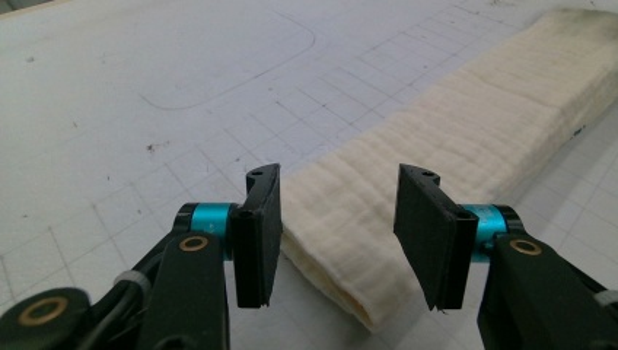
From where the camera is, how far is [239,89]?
21.5cm

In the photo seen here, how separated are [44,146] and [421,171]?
207mm

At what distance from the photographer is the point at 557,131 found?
0.167m

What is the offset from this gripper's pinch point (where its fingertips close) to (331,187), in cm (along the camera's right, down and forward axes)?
(0.0, -0.2, 2.8)

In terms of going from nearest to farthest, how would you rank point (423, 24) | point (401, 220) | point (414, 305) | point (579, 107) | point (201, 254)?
1. point (201, 254)
2. point (401, 220)
3. point (414, 305)
4. point (579, 107)
5. point (423, 24)

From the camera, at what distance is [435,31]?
0.269 metres

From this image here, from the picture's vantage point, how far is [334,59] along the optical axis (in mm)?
240

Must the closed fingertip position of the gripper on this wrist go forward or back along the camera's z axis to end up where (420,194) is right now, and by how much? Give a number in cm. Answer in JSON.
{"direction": "back", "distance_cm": 2.7}

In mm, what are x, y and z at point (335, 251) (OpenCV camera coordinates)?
(10, 30, 122)

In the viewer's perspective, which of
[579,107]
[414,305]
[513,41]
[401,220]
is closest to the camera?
[401,220]

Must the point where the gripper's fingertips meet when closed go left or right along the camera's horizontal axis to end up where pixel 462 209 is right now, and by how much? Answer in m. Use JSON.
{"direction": "right", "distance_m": 0.027}

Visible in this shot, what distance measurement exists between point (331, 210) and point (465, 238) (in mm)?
69

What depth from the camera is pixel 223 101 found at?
20.8 centimetres

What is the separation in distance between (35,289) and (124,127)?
0.098m

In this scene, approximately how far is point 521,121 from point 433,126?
45mm

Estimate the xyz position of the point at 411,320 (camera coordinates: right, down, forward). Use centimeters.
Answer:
(4.0, 5.7, 12.3)

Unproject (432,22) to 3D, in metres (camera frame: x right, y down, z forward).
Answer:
(0.109, -0.135, 0.279)

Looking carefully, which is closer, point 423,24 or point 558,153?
point 558,153

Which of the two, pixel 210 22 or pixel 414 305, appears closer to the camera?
pixel 414 305

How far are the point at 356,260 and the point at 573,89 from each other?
0.537 feet

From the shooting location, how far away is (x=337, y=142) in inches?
7.23

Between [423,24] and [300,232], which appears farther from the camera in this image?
[423,24]

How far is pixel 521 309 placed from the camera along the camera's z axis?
0.185 ft

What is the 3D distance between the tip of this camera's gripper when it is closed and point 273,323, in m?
0.055

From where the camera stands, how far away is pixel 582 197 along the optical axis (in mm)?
160

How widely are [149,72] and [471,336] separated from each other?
250 millimetres

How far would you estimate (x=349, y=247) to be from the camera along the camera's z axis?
12.4 cm
